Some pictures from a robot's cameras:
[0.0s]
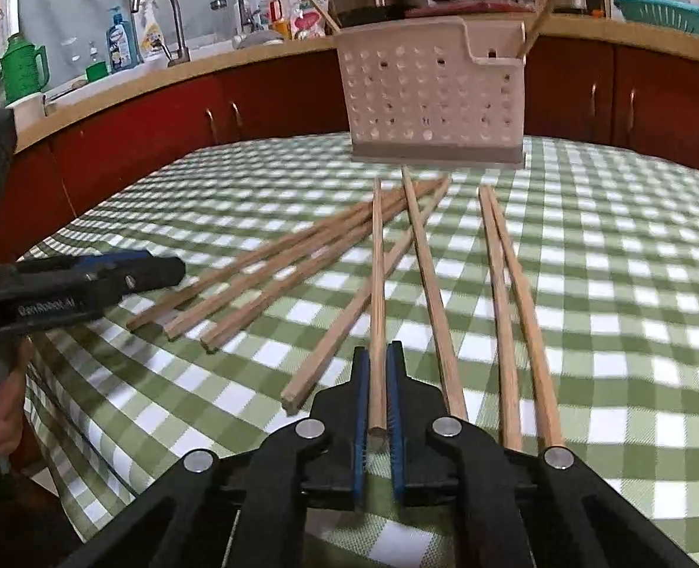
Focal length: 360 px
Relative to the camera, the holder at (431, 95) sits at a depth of 29.3 centimetres.
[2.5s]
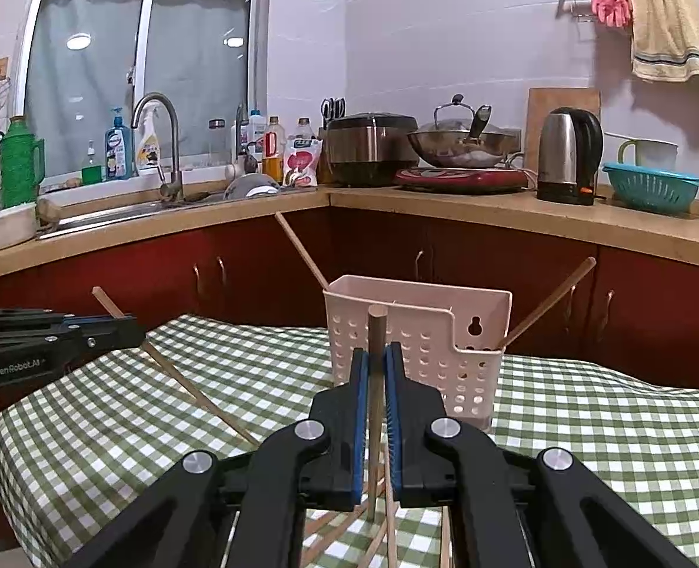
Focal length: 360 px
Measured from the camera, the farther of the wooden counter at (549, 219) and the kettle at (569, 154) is the kettle.
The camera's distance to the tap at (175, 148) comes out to 107.2 centimetres.
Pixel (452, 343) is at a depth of 31.7 centimetres.
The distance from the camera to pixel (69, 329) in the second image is 14.8 centimetres.
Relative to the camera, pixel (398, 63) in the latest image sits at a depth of 134.5 centimetres.
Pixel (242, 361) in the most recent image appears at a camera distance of 51.8 centimetres.
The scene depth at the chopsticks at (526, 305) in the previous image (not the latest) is 15.2 centimetres.
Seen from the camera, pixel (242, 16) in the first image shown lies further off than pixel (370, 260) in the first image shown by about 83.5 centimetres.
